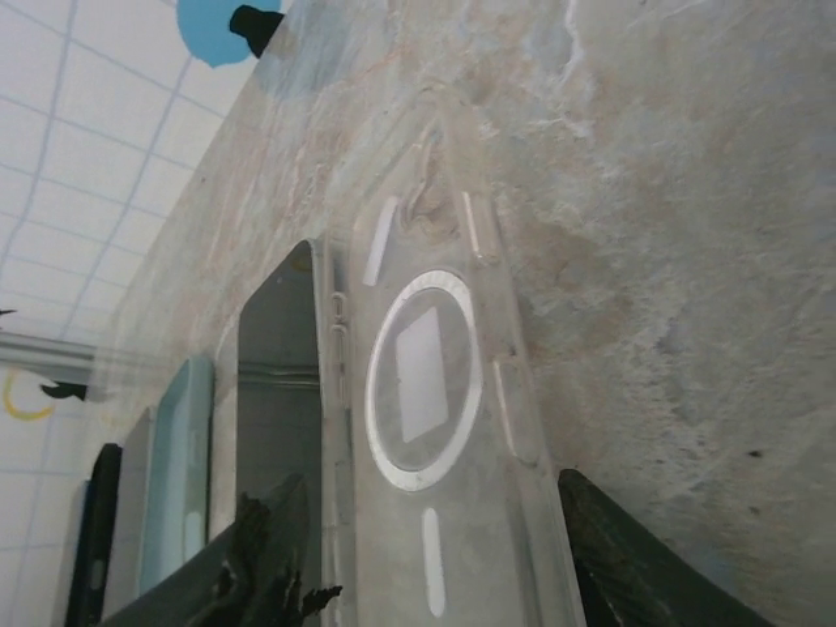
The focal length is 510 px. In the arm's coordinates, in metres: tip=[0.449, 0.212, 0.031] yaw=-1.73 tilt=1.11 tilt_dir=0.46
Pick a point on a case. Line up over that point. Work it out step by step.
Case: at (431, 392)
Where the gripper would land: (508, 502)
Gap right in the image ≈ -0.024 m
Gap up in the image ≈ 0.028 m
Image right, in the arm's axes = (cos(yaw), sin(yaw)) = (cos(-1.73), sin(-1.73)) = (-0.159, -0.987)
Image up, in the arm's axes = (-sin(yaw), cos(yaw)) = (0.987, -0.159)
Move = gap right · image right + gap up · image up = -0.024 · (-0.159, -0.987) + 0.028 · (0.987, -0.159) = (0.031, 0.019) m
Target = tip + move = (0.449, 0.212) + (0.031, 0.019) = (0.480, 0.231) m
Length of the move = √(0.031² + 0.019²) = 0.036 m
Lined up before moving (within 0.02 m)? 0.036 ≥ 0.02, so no
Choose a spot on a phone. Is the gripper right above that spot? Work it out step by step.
Phone: at (274, 392)
Where the gripper would land: (508, 502)
Gap right in the image ≈ -0.103 m
Gap up in the image ≈ 0.039 m
Image right, in the arm's axes = (cos(yaw), sin(yaw)) = (cos(-1.73), sin(-1.73)) = (-0.159, -0.987)
Image up, in the arm's axes = (-sin(yaw), cos(yaw)) = (0.987, -0.159)
Move = gap right · image right + gap up · image up = -0.103 · (-0.159, -0.987) + 0.039 · (0.987, -0.159) = (0.055, 0.095) m
Target = tip + move = (0.449, 0.212) + (0.055, 0.095) = (0.504, 0.307) m
Length of the move = √(0.055² + 0.095²) = 0.110 m
Lined up (within 0.02 m)? 0.110 ≥ 0.02, so no
